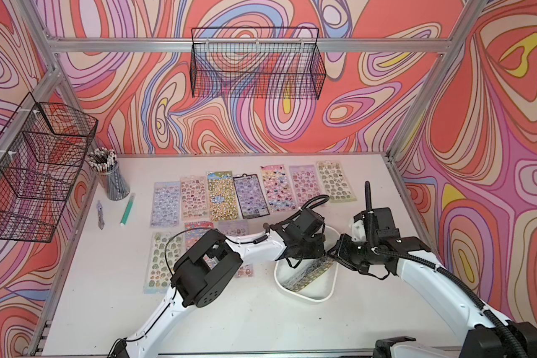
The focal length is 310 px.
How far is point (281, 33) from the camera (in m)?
0.917
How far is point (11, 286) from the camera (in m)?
0.780
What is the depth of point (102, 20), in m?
0.873
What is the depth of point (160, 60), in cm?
97.4
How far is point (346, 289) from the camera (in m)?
0.896
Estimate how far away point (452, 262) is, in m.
0.947
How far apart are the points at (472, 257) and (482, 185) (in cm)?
20.5
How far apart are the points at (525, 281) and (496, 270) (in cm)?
8.4
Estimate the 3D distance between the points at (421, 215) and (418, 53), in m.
0.543
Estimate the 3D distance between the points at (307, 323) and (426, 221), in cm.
58.4
